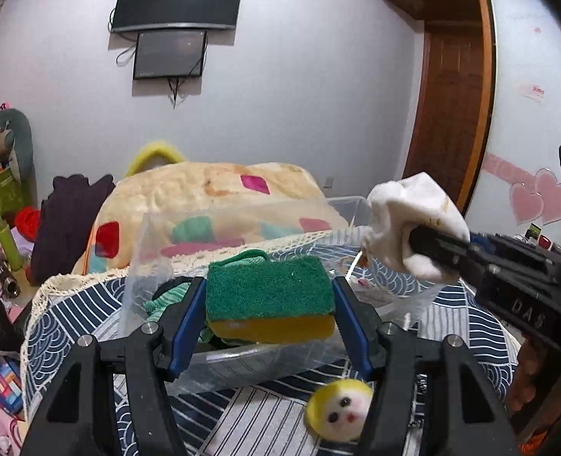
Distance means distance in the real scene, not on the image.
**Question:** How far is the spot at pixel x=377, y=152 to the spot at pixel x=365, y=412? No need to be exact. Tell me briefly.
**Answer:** Roughly 2192 millimeters in a straight line.

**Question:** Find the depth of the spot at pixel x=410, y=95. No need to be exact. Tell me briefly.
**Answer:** The spot at pixel x=410, y=95 sits about 1793 millimeters away.

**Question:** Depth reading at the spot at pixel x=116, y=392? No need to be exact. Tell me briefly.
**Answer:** The spot at pixel x=116, y=392 sits about 124 millimeters away.

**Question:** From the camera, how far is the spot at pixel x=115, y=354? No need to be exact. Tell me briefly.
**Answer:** It's 59 millimeters away.

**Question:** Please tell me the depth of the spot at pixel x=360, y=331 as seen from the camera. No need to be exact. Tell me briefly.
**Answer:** Around 78 millimeters.

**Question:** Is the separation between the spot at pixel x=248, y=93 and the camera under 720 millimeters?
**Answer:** No

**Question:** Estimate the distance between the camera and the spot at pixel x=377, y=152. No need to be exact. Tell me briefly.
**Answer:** Roughly 1967 millimeters.

